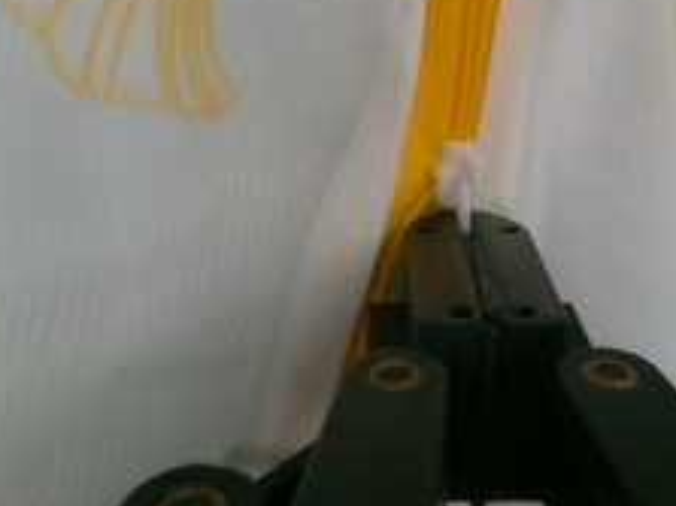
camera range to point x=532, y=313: 2.9 inches.
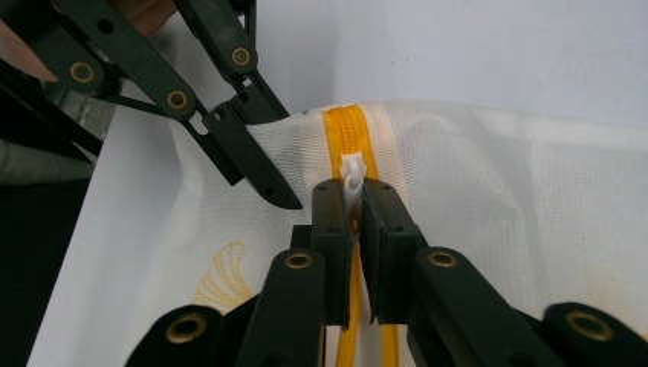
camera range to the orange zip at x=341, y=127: 3.6 inches.
